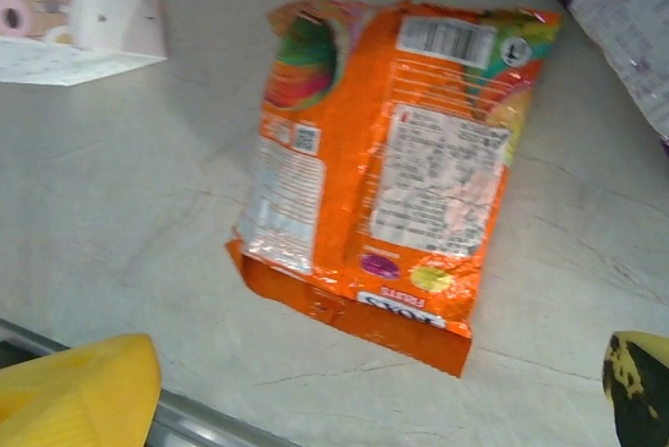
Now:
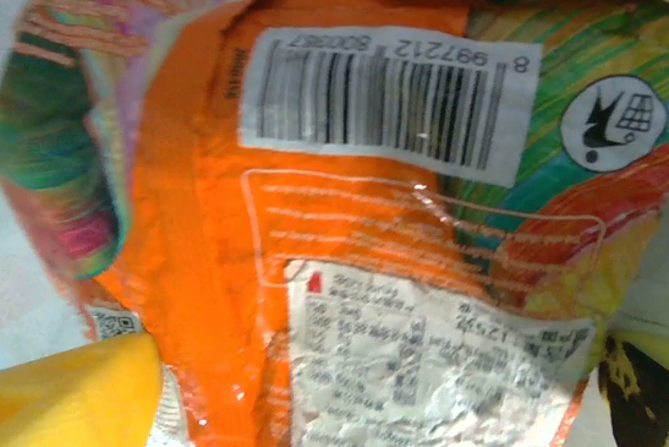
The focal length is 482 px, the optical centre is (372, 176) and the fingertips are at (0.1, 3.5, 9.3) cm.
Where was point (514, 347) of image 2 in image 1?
[480, 143]
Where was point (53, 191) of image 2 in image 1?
[307, 66]
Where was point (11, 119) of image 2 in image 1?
[293, 39]
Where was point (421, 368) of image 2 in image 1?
[441, 159]
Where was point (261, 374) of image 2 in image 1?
[365, 169]
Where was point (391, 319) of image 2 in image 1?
[432, 135]
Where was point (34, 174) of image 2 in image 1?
[301, 59]
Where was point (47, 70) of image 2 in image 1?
[310, 24]
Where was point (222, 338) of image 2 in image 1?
[357, 142]
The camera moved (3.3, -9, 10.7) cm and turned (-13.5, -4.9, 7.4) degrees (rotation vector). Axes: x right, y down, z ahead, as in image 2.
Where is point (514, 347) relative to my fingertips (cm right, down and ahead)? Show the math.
Same point in image 1: (480, 143)
Lens distortion: small
Without the rotation = (480, 143) rotated by (13.5, 4.9, -7.4) degrees = (518, 5)
Shift in y = 5 − 347 = -342 px
Pixels from centre = 5 − 176 = -171 px
Depth = (focal length × move down − pixels from centre × move ahead) / shift = (482 × (-9) − (-171) × 10.7) / (-342) = (-4338 − (-1829.7)) / (-342) = -2508.3 / (-342) = 7.3 cm
Right of the camera = (x − centre x) × depth / focal length = (514 − 372) × 7.3 / 482 = 2.2 cm
Down from the camera = (y − centre y) × depth / focal length = (347 − 176) × 7.3 / 482 = 2.6 cm
From the fingertips = (right, down, depth) − fingertips = (2.2, 2.6, 7.3) − (0.1, 3.5, 9.3) = (2.1, -0.9, -2.0) cm
Between the fingers? maybe
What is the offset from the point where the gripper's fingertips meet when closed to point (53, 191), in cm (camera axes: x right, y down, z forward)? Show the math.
Same point in image 1: (307, 66)
Lens distortion: small
Without the rotation = (307, 66) rotated by (13.5, 4.9, -7.4) degrees = (323, -53)
Shift in x = 323 − 53 = 270 px
Pixels from centre = 323 − 372 = -49 px
Depth = (focal length × move right − pixels from centre × move ahead) / shift = (482 × 3.3 − (-49) × 10.7) / 270 = (1590.6 − (-524.3)) / 270 = 2114.9 / 270 = 7.8 cm
Right of the camera = (x − centre x) × depth / focal length = (53 − 372) × 7.8 / 482 = -5.2 cm
Down from the camera = (y − centre y) × depth / focal length = (191 − 176) × 7.8 / 482 = 0.2 cm
From the fingertips = (right, down, depth) − fingertips = (-5.2, 0.2, 7.8) − (0.1, 3.5, 9.3) = (-5.3, -3.3, -1.5) cm
Between the fingers? no
